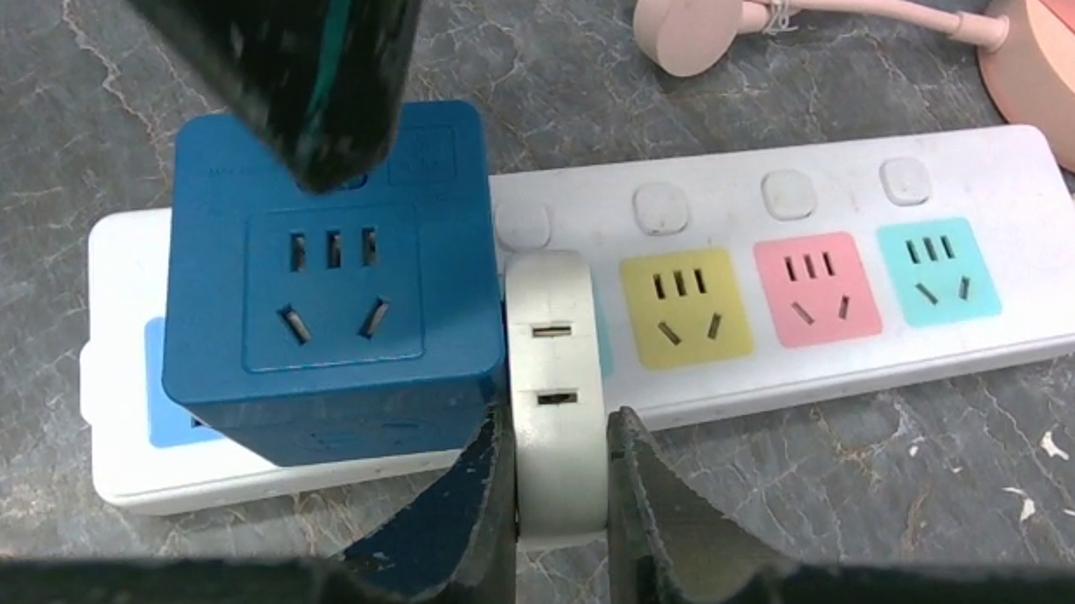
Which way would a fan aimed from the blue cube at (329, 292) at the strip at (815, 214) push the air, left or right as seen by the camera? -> Right
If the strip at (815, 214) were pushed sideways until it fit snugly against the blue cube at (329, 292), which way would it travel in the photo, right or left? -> Left
